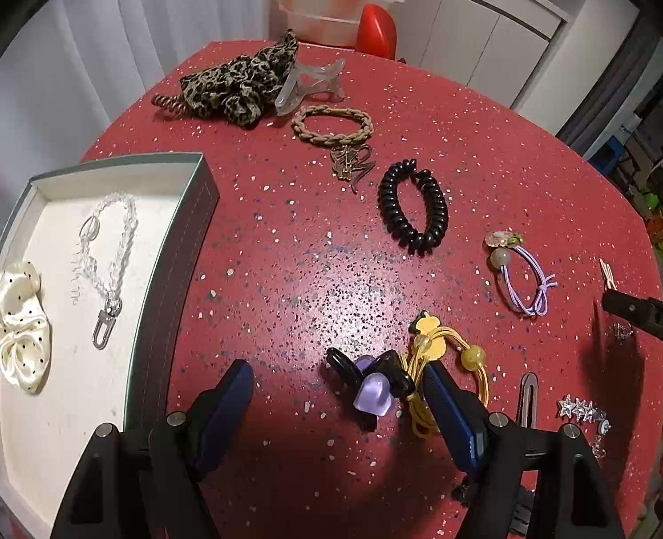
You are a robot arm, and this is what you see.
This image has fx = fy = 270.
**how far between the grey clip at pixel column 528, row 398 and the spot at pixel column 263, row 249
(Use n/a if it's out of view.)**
17.6 cm.

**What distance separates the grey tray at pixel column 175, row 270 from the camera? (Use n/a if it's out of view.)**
11.4 cm.

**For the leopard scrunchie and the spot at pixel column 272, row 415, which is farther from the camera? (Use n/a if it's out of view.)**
The leopard scrunchie.

